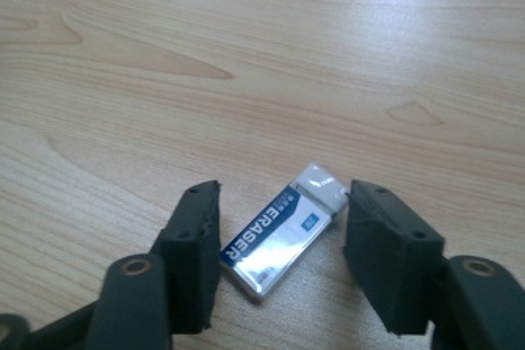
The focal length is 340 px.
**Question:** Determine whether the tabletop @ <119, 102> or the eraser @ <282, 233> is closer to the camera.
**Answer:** The eraser.

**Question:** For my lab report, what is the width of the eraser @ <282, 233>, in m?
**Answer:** About 0.017 m.

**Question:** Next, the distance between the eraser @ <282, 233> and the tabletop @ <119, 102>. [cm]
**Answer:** About 8.6 cm.

